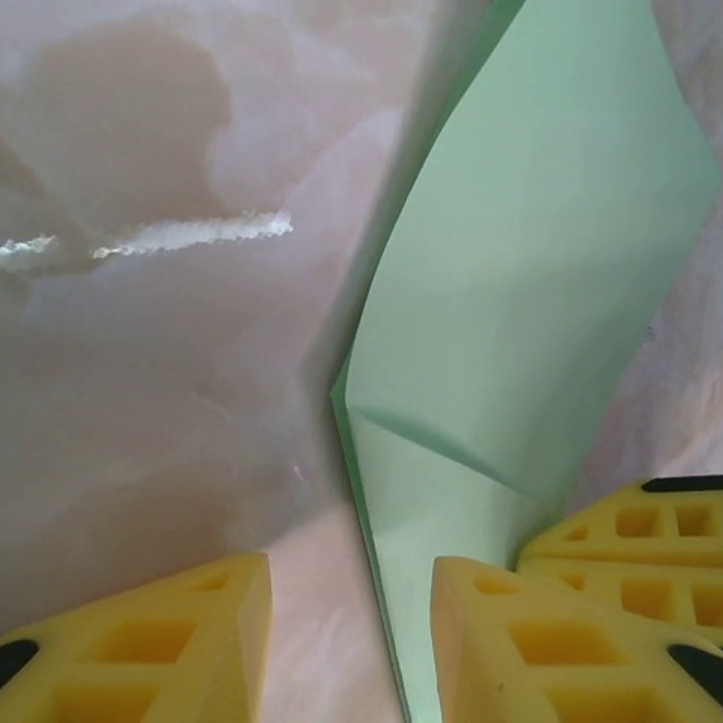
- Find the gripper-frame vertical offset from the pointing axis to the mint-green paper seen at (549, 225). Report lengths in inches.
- You'd move 1.6 inches up.
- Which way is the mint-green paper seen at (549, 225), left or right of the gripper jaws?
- Hmm, right.
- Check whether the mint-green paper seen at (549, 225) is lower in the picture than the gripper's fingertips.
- No.
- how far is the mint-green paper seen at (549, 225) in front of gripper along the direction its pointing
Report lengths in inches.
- Still 2.6 inches.
